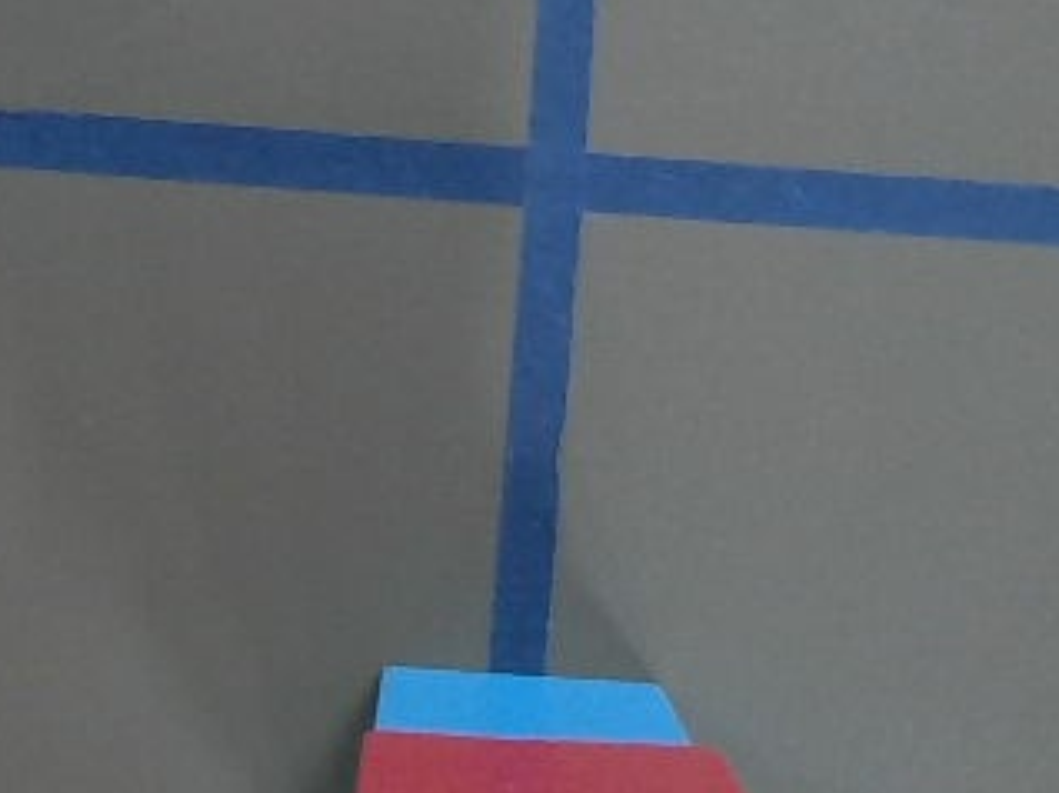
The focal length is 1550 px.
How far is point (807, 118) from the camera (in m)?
0.27
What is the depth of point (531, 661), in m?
0.27
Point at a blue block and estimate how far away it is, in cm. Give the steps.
Position in the image: (424, 701)
Edges: (381, 698), (677, 716)
Span in pixels = √((677 − 381)² + (716 − 698)²) = 297 px
Real span ≈ 4.8 cm
Depth = focal length × real span ÷ span in pixels = 1550 × 4.8 ÷ 297 = 25.1 cm
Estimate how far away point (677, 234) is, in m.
0.27
